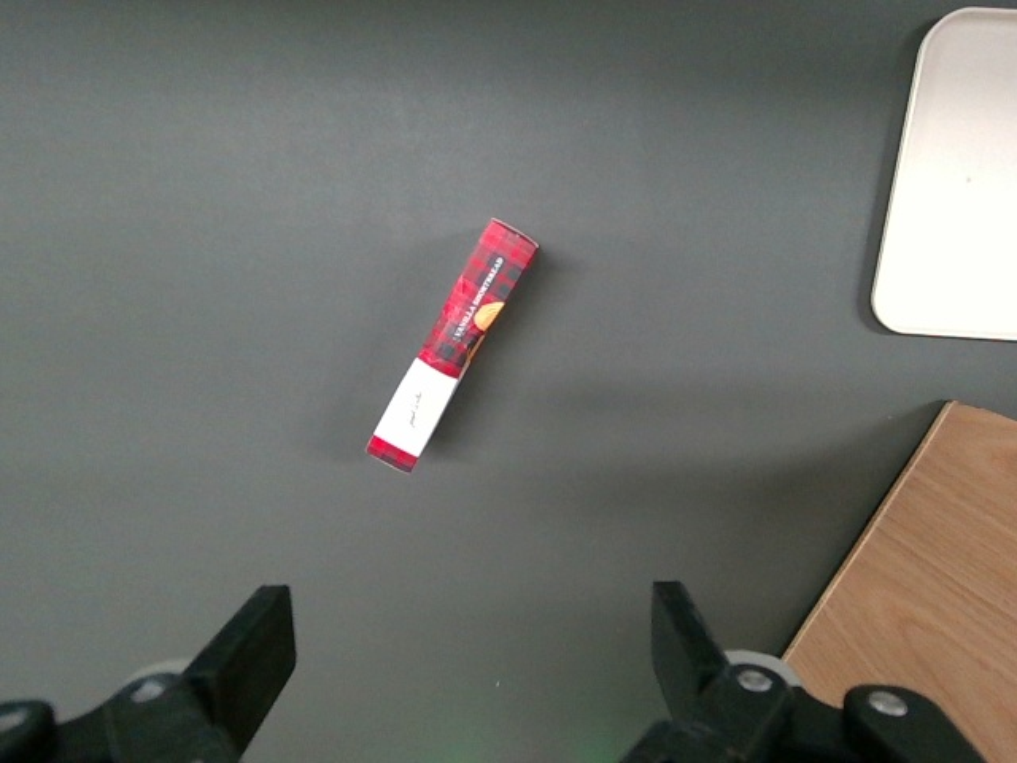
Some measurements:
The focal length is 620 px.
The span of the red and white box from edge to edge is 0.037 meters.
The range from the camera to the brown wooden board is 0.506 meters.
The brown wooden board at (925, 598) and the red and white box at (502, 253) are 0.446 meters apart.
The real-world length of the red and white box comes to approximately 0.213 meters.
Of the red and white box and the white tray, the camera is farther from the white tray.
